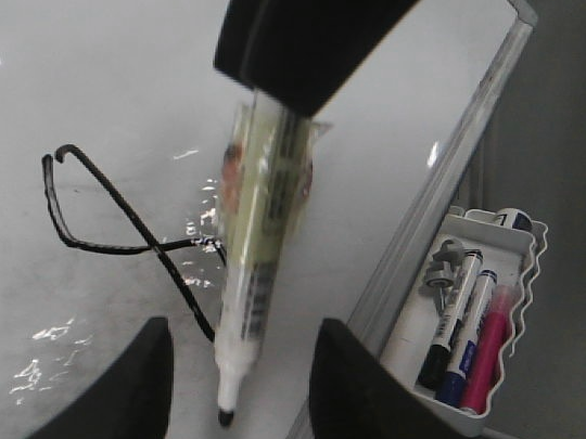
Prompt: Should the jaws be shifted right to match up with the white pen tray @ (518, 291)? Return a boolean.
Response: True

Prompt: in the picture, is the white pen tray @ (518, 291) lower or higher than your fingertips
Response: The white pen tray @ (518, 291) is higher in the picture.

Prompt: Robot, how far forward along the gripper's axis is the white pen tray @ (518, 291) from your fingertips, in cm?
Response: About 29.6 centimetres, forward only.

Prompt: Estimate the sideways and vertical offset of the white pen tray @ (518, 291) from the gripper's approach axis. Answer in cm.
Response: The gripper should go 23.4 centimetres to the right and 15.4 centimetres down.

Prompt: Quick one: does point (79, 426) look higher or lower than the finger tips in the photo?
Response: In the photo, point (79, 426) appears lower than the finger tips.

